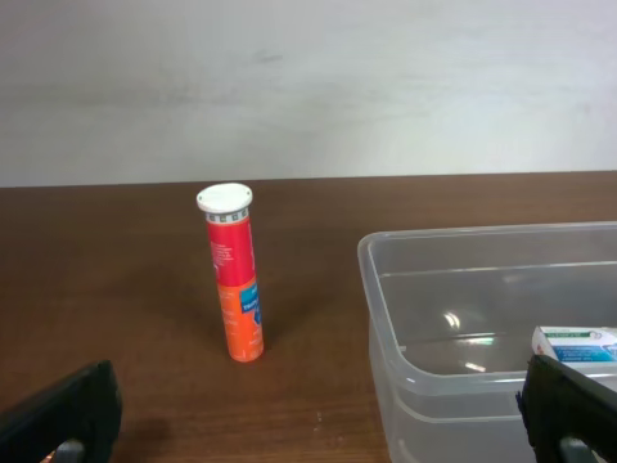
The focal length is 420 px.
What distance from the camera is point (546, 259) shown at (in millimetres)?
301

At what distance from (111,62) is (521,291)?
1.814 feet

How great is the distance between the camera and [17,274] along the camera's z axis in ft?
1.430

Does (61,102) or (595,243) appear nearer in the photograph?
(595,243)

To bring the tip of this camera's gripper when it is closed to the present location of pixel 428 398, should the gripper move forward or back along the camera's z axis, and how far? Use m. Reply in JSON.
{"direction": "forward", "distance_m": 0.092}

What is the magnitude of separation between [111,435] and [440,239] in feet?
0.792

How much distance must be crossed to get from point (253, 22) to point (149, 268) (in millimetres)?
332

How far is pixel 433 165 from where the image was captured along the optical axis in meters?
0.631

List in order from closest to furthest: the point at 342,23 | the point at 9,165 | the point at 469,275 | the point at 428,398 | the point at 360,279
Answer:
the point at 428,398 → the point at 469,275 → the point at 360,279 → the point at 342,23 → the point at 9,165

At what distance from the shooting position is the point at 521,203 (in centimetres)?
54.6

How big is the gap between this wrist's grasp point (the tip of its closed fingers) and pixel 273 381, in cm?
23.0

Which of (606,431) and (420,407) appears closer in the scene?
(606,431)

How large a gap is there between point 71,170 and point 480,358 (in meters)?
0.600

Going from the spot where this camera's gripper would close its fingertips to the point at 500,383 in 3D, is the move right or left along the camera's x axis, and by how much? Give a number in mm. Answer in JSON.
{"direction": "right", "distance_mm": 84}

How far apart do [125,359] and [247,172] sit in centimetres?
35.7

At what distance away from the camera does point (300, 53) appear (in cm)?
55.1

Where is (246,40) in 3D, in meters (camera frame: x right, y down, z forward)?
(-0.080, -0.247, 0.542)

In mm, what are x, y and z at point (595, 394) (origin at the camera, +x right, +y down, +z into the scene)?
(51, 29, 71)

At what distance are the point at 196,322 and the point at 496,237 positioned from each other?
0.255 metres

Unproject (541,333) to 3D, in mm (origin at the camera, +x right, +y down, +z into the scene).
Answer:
(173, 76, 300)

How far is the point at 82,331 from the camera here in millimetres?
361

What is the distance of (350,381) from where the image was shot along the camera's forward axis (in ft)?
1.009

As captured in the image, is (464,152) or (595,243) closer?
(595,243)

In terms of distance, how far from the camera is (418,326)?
1.083 ft

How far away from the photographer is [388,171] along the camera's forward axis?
0.636 meters

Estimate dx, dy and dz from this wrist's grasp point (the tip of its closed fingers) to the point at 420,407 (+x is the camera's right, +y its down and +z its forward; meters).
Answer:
(0.050, 0.048, 0.097)

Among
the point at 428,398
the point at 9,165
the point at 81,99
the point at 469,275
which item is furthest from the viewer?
the point at 9,165
